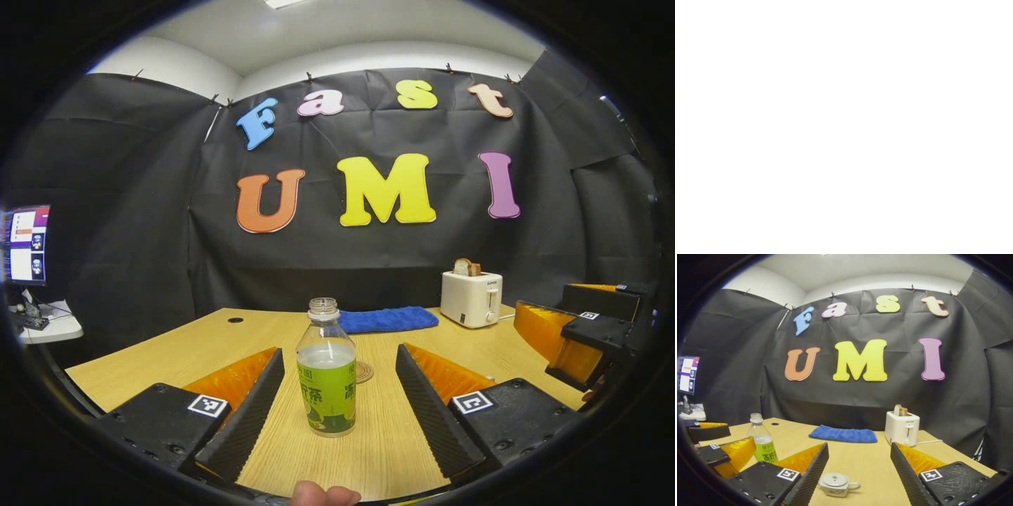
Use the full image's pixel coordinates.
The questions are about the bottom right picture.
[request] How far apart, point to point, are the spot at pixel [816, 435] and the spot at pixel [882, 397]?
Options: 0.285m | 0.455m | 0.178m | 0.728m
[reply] 0.455m
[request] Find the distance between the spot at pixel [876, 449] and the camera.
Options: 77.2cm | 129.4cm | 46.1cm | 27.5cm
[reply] 46.1cm
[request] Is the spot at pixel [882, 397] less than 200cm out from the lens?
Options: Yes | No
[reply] Yes
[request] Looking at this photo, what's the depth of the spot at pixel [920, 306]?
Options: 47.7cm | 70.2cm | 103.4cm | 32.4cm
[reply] 70.2cm
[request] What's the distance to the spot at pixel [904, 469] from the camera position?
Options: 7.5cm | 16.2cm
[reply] 7.5cm
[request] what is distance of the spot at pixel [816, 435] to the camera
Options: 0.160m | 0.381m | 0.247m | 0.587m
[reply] 0.587m
